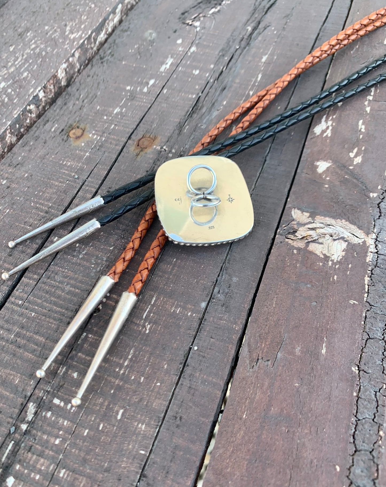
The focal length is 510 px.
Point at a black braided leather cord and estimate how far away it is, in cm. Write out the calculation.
Location: (127, 207)
Edges: (100, 223), (153, 191)
Size in the image = sqrt((153 - 100)^2 + (223 - 191)^2) = 62 px
Actual size: about 3.0 cm
Depth = focal length * actual size / size in the image = 510 * 3.0 / 62 = 24.7 cm
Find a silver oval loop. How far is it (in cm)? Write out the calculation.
Location: (205, 200)
Edges: (190, 201), (220, 200)
Size in the image = sqrt((220 - 190)^2 + (201 - 200)^2) = 30 px
Actual size: about 1.4 cm
Depth = focal length * actual size / size in the image = 510 * 1.4 / 30 = 23.8 cm
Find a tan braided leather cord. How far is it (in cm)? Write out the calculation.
Location: (133, 243)
Edges: (113, 278), (155, 201)
Size in the image = sqrt((155 - 113)^2 + (278 - 201)^2) = 88 px
Actual size: about 4.1 cm
Depth = focal length * actual size / size in the image = 510 * 4.1 / 88 = 23.8 cm
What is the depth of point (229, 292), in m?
0.236
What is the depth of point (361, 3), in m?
0.338
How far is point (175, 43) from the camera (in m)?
0.323
